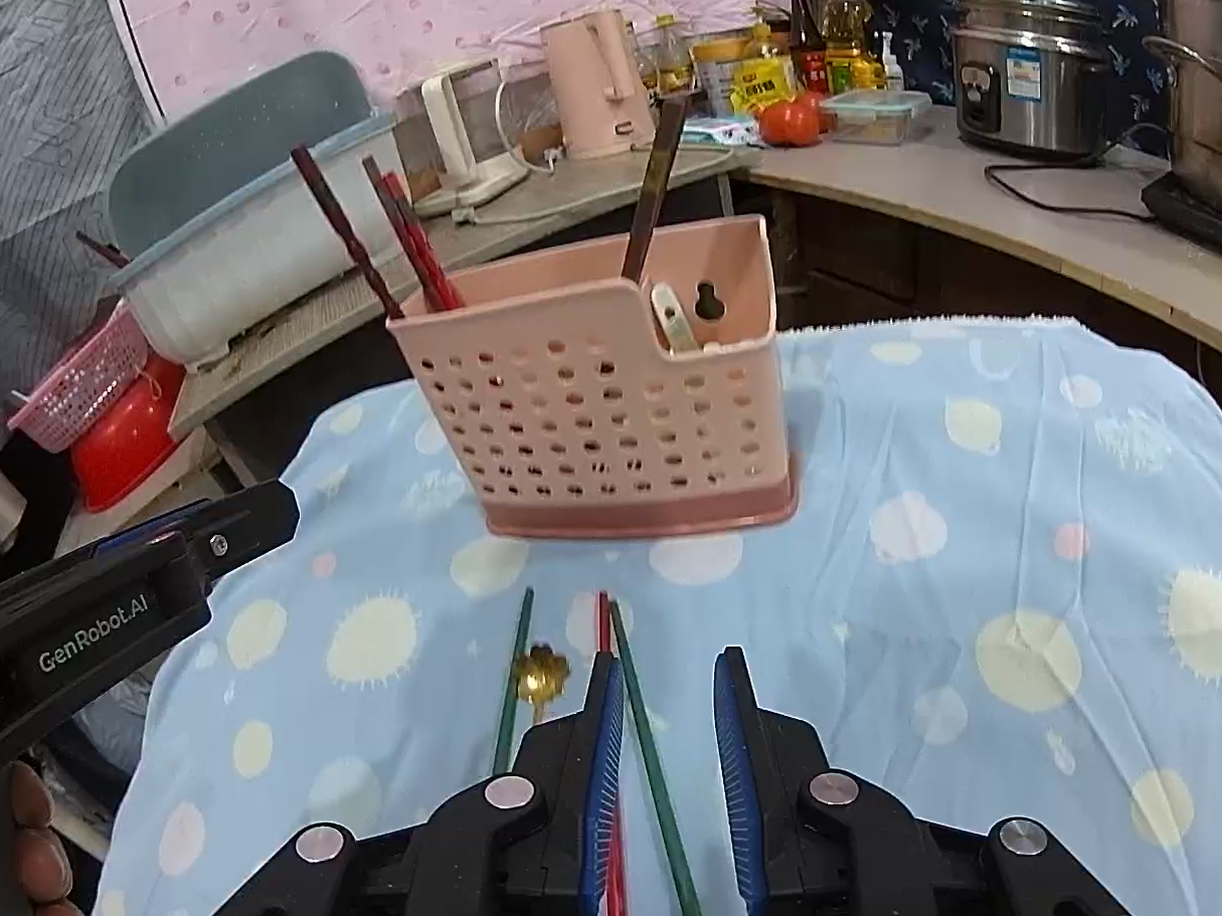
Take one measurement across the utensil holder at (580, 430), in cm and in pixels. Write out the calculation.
Actual size ~ 15.9 cm
Opposite edges: (572, 244), (614, 537)
Size in pixels = sqrt((614 - 572)**2 + (537 - 244)**2) = 296 px
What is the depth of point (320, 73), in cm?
58.1
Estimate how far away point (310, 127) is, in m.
0.651
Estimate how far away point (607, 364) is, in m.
0.277
